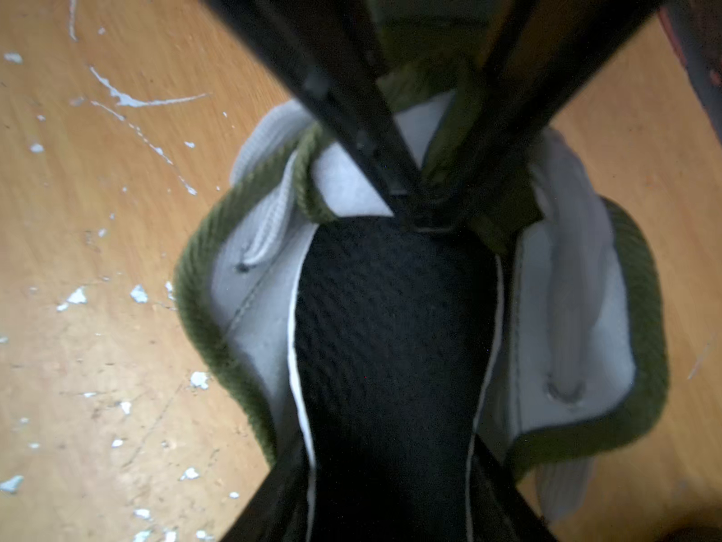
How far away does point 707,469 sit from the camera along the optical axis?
214 mm

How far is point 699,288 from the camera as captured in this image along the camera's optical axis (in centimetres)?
23.9

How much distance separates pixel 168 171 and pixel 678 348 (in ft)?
1.22

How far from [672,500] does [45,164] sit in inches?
16.91

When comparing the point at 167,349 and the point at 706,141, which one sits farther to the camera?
the point at 706,141

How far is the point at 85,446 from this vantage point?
0.15m

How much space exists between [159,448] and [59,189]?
0.425 feet

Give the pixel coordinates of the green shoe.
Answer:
(646, 299)

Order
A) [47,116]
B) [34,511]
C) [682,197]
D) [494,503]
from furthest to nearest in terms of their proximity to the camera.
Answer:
[682,197]
[47,116]
[34,511]
[494,503]

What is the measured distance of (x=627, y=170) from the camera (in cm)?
24.2

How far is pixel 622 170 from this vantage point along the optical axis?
0.24m

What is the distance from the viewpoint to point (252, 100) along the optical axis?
0.18 metres

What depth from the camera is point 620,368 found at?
0.07 m

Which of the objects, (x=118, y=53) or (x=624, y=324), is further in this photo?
(x=118, y=53)

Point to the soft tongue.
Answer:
[349, 182]

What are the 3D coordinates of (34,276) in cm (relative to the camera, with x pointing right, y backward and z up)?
(-15.5, -15.1, -0.2)

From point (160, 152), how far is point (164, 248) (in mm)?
50

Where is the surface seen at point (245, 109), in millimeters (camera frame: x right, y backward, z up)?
(-68, -182, 90)

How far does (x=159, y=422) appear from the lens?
153mm
